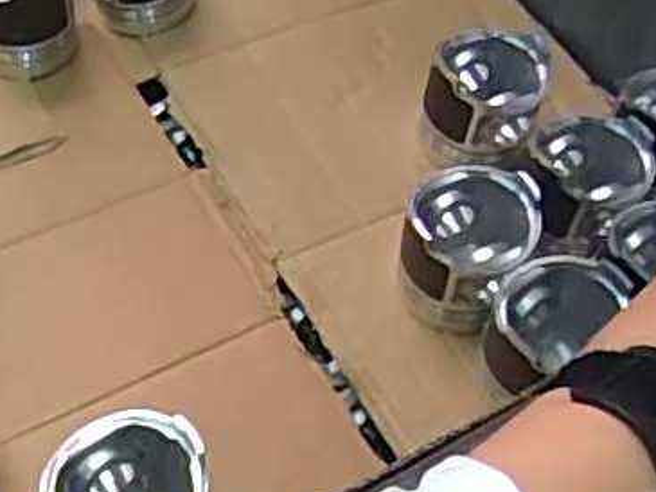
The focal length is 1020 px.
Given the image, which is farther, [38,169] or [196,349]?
[38,169]

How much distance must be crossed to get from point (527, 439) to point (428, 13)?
643 mm

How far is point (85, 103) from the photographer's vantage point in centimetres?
79.9

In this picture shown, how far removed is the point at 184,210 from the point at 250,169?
0.059 metres

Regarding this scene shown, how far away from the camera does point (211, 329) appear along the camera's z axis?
26.61 inches

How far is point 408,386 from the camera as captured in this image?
66.8 cm

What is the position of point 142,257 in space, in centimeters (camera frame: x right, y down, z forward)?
(-13.0, 0.8, 71.6)

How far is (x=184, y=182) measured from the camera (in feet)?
2.500

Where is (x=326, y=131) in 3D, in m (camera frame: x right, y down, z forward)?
(-0.002, -0.091, 0.806)

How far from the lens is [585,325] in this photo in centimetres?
67.7

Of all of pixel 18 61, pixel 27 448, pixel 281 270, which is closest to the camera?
pixel 27 448

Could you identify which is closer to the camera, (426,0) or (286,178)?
(286,178)

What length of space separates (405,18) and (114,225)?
334 millimetres

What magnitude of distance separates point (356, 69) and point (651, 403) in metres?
0.572

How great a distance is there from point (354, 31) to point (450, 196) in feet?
0.857

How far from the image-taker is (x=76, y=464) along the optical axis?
0.542m

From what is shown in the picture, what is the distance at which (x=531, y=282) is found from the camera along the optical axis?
636 mm

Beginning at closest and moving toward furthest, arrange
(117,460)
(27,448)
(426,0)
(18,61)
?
(117,460)
(27,448)
(18,61)
(426,0)

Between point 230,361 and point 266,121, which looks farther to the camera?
point 266,121

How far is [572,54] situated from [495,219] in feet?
0.899

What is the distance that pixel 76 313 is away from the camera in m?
0.675

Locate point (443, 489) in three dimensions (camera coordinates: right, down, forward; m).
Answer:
(0.032, 0.068, 0.296)

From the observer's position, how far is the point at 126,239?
2.380ft
